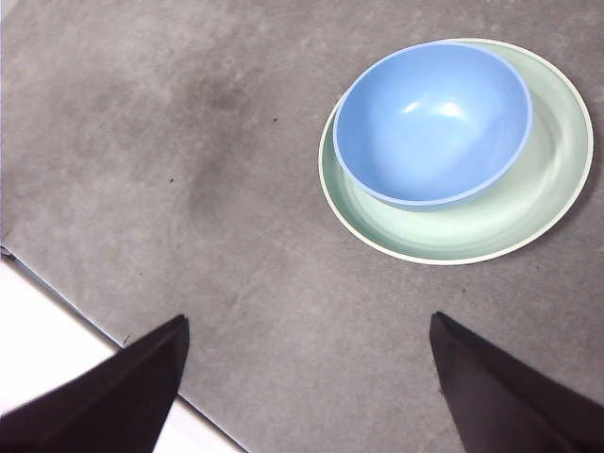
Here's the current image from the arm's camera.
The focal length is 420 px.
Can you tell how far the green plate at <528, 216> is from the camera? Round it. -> 31 centimeters.
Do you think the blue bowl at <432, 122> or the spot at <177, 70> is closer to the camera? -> The blue bowl at <432, 122>.
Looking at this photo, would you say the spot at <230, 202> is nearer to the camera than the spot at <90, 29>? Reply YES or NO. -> YES.
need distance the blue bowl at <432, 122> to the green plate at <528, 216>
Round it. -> 12 centimeters.
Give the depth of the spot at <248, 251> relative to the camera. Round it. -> 38 centimeters.
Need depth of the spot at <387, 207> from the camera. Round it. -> 35 centimeters.
